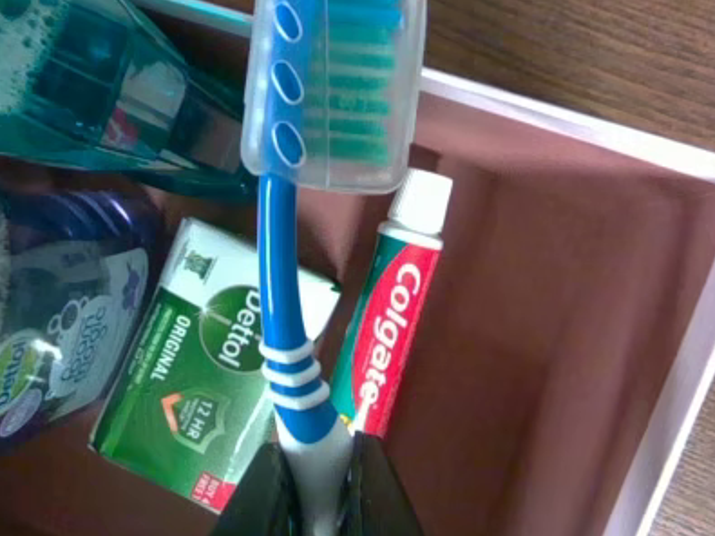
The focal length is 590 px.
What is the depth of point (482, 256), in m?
0.200
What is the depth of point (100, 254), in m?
0.172
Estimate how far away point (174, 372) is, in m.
0.188
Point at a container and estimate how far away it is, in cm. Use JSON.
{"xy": [609, 232], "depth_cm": 19.2}
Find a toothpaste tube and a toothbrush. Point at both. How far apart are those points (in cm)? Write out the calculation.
Toothpaste tube: pixel (379, 341), depth: about 18.5 cm
Toothbrush: pixel (339, 24), depth: about 8.0 cm
Offset across the image: about 6.1 cm
Depth offset = 18.5 - 8.0 = 10.5 cm
Straight-line distance = sqrt(offset across the image^2 + depth offset^2) = sqrt(6.1^2 + 10.5^2) = 12.1 cm
